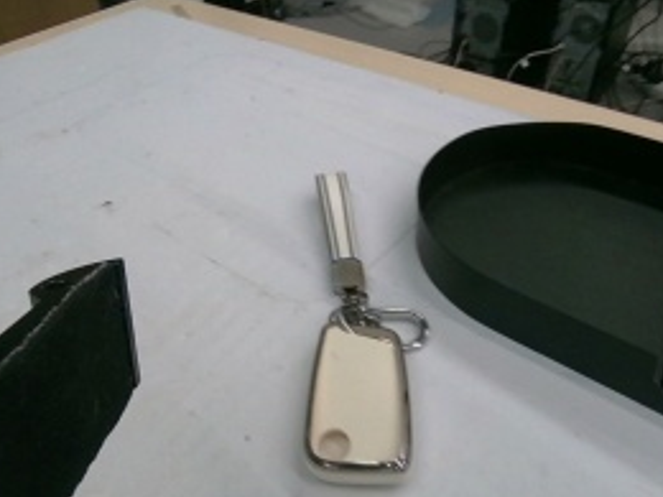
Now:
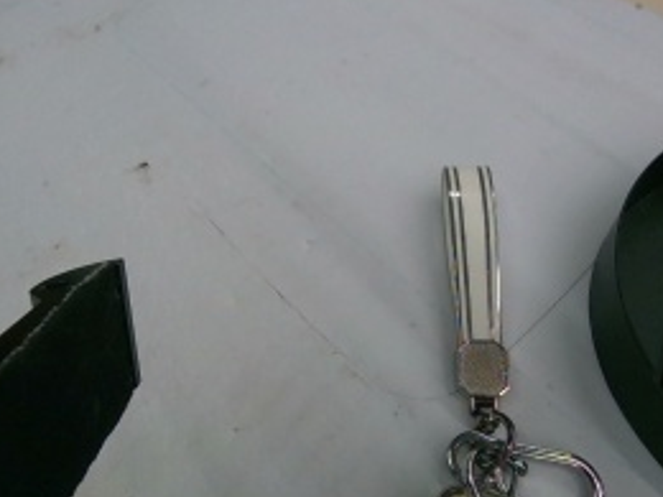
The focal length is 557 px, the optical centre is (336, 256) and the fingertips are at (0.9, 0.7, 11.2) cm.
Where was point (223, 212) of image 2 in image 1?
[168, 222]
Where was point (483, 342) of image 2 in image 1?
[347, 259]
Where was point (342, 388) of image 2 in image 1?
[258, 303]
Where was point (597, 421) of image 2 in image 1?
[426, 299]
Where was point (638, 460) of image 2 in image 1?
[451, 311]
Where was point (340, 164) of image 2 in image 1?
[248, 188]
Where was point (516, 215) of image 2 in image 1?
[367, 203]
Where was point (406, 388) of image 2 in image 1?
[301, 297]
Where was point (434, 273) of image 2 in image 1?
[315, 236]
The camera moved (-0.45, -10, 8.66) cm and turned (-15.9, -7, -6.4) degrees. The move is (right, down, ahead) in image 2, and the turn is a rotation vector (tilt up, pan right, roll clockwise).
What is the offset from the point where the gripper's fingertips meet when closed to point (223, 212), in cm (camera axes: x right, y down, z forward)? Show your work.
Same point in image 1: (168, 222)
Lens distortion: small
With the camera's turn undone = (168, 222) rotated by (15.9, 7, 6.4) degrees = (246, 48)
Disparity in y = 48 - 212 = -164 px
Pixels from centre = 48 - 256 = -208 px
Depth = (focal length × move down - pixels from centre × move ahead) / disparity = (557 × (-10) - (-208) × 8.66) / (-164) = (-5570 - (-1801.28)) / (-164) = -3768.72 / (-164) = 23.0 cm
Right of the camera = (x - centre x) × depth / focal length = (223 - 336) × 23.0 / 557 = -4.7 cm
Down from the camera = (y - centre y) × depth / focal length = (212 - 256) × 23.0 / 557 = -1.8 cm
From the fingertips = (right, down, depth) - fingertips = (-4.7, -1.8, 23.0) - (0.9, 0.7, 11.2) = (-5.6, -2.5, 11.8) cm
Between the fingers? no
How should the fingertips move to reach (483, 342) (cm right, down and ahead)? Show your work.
Same point in image 1: (347, 259)
Lens distortion: small
With the camera's turn undone = (347, 259) rotated by (15.9, 7, 6.4) degrees = (426, 105)
Disparity in y = 105 - 342 = -237 px
Pixels from centre = 105 - 256 = -151 px
Depth = (focal length × move down - pixels from centre × move ahead) / disparity = (557 × (-10) - (-151) × 8.66) / (-237) = (-5570 - (-1307.66)) / (-237) = -4262.34 / (-237) = 18.0 cm
Right of the camera = (x - centre x) × depth / focal length = (483 - 336) × 18.0 / 557 = 4.8 cm
Down from the camera = (y - centre y) × depth / focal length = (342 - 256) × 18.0 / 557 = 2.8 cm
From the fingertips = (right, down, depth) - fingertips = (4.8, 2.8, 18.0) - (0.9, 0.7, 11.2) = (3.9, 2.1, 6.8) cm
Between the fingers? no
